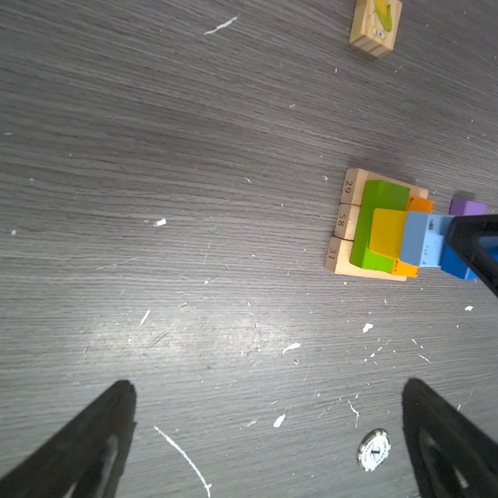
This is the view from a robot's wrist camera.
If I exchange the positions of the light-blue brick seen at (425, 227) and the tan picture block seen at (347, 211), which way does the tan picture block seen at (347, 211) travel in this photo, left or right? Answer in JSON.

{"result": "right"}

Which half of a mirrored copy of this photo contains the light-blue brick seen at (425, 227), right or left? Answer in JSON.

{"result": "left"}

